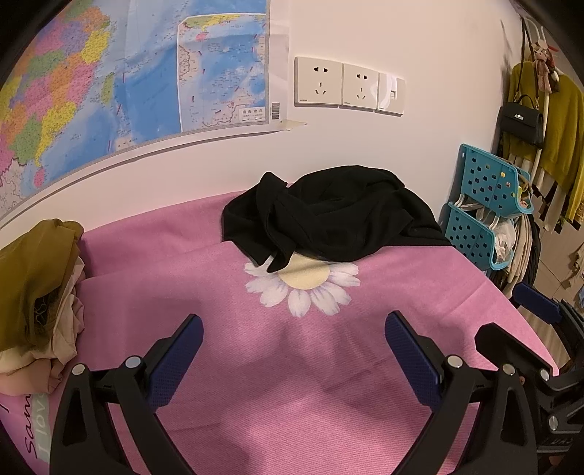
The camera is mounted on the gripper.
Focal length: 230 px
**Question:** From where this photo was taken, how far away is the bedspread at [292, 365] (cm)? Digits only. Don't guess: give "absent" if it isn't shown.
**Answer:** 16.9

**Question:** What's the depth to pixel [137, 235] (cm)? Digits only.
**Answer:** 31.7

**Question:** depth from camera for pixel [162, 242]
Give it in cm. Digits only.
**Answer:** 33.3

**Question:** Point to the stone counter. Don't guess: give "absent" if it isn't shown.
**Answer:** absent

